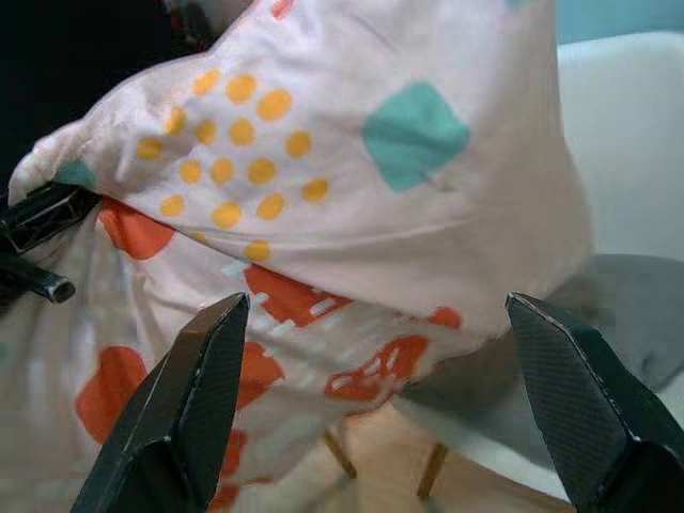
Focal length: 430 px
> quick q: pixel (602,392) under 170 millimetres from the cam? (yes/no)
Yes
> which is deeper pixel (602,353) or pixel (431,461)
Pixel (431,461)
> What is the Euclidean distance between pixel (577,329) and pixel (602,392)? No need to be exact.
~15 millimetres
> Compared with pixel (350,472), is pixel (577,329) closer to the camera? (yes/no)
Yes
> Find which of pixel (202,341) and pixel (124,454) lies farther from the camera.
Pixel (202,341)
